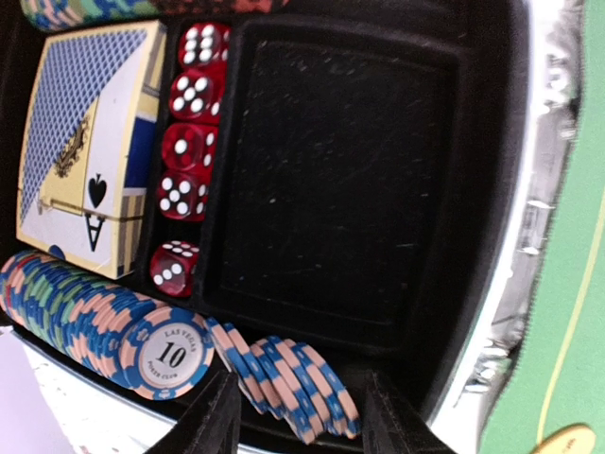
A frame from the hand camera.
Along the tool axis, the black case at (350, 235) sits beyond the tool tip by 3cm.
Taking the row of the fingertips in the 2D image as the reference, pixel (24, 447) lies below it.
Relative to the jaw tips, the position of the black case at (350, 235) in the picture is higher.
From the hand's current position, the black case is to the right.
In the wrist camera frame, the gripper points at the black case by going up.
